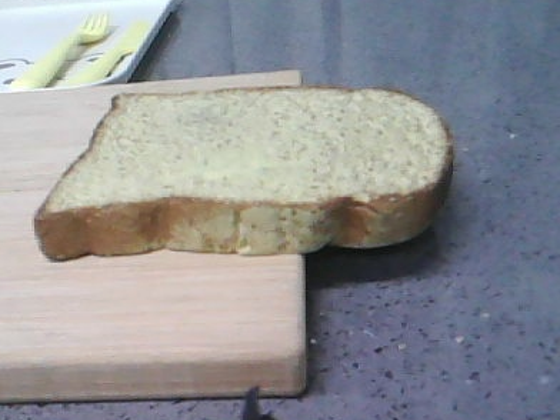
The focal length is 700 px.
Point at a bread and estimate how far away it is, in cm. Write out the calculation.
Position in the image: (249, 170)
Opposite edges: (63, 176), (450, 166)
Size in the image = √((450 - 63)² + (176 - 166)²) = 387 px
Physical size ≈ 14.1 cm
Distance = focal length × physical size / size in the image = 700 × 14.1 / 387 = 25.5 cm
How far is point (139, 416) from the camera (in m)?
0.202
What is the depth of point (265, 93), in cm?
32.1
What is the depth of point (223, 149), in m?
0.275
